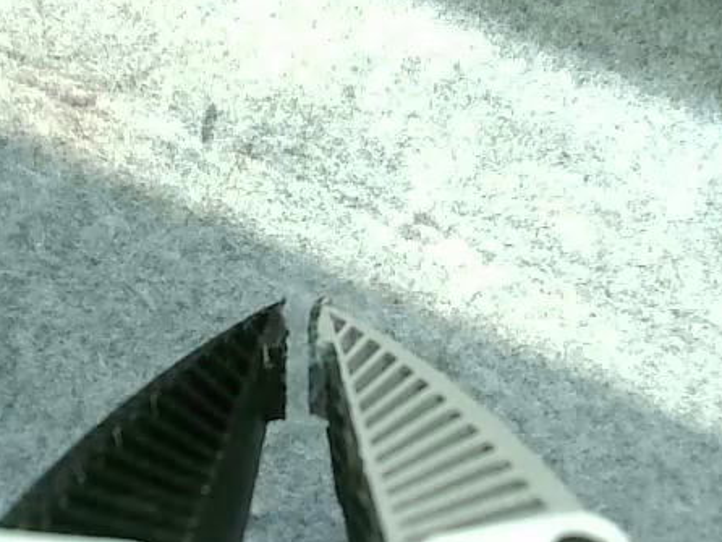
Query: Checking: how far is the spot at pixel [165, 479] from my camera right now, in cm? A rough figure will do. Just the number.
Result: 9
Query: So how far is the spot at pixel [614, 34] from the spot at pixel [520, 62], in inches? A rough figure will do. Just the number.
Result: 1
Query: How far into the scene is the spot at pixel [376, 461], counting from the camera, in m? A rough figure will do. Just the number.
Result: 0.09
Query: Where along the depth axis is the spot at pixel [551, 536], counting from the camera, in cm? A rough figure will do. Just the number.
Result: 8
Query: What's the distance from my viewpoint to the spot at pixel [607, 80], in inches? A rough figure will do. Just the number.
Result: 8
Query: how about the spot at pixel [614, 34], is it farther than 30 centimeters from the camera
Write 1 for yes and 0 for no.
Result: 0
